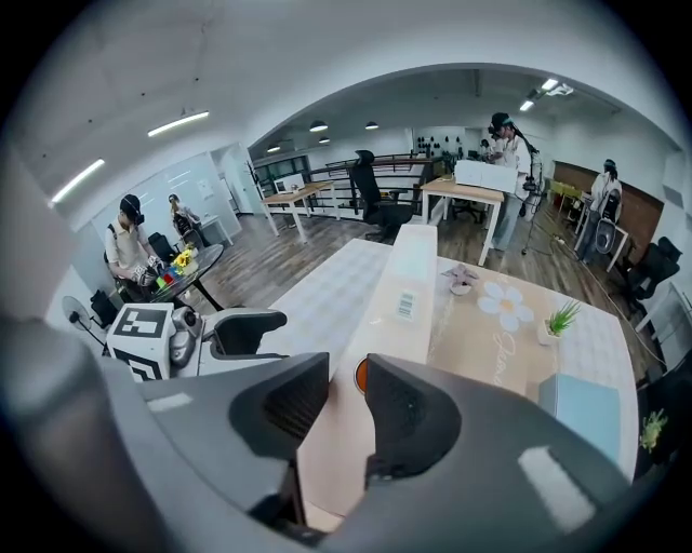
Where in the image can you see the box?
(400, 313)

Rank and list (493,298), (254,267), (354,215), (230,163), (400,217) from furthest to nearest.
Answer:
1. (230,163)
2. (354,215)
3. (254,267)
4. (400,217)
5. (493,298)

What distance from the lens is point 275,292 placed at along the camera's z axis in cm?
175.3

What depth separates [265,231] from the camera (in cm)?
338.8

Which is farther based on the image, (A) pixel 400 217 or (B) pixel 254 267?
(B) pixel 254 267

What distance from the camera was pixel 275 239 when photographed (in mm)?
2912

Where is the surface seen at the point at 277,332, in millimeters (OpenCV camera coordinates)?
(-203, 166, 429)

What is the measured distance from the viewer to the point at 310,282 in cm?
56.7

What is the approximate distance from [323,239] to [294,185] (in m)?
0.95

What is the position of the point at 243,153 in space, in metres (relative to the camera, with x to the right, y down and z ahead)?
(-2.796, -3.221, 3.322)

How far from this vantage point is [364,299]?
465mm

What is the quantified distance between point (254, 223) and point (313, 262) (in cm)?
342.9

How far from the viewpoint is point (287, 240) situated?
9.045ft

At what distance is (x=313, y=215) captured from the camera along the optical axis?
3408 mm

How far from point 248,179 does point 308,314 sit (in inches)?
208.03

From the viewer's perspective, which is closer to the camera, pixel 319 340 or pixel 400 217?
pixel 319 340

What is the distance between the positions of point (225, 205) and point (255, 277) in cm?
310.4

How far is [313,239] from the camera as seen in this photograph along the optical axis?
256.1 centimetres
